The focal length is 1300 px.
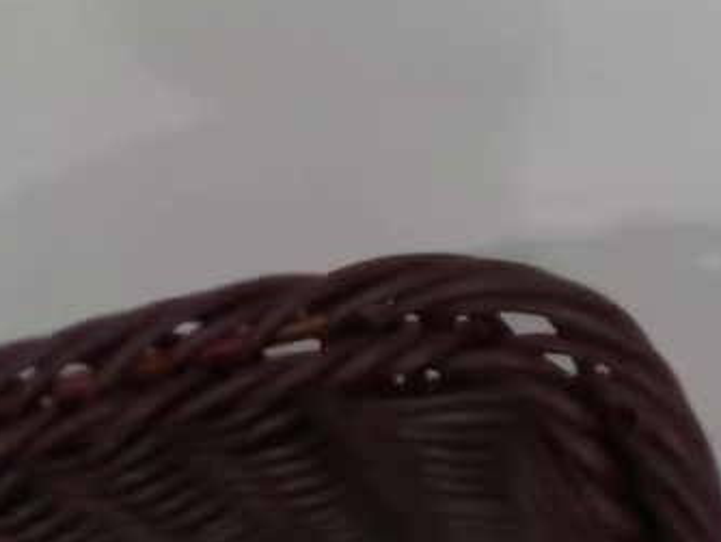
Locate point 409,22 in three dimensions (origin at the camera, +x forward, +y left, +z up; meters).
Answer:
(0.315, -0.012, 0.059)

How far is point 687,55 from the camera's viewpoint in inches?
11.93

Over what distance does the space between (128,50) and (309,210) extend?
0.199 ft

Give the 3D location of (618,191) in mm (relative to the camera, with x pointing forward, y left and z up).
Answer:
(302, -60, 19)

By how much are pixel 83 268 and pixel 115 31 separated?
0.194 ft

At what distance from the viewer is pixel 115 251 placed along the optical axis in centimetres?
32.0

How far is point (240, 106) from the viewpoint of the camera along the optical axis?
319mm

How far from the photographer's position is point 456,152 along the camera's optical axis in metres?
0.31

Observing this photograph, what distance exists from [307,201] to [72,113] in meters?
0.06

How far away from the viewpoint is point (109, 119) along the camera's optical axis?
32.5 centimetres

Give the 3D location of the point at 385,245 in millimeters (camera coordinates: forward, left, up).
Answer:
(312, -6, 6)

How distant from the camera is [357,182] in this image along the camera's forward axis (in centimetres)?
31.2

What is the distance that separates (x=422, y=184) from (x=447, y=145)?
1.1cm

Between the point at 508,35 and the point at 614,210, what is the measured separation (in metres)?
0.05

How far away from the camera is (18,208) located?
0.33 m

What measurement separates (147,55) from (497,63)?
0.09 metres

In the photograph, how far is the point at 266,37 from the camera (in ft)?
1.05

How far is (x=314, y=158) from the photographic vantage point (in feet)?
1.03
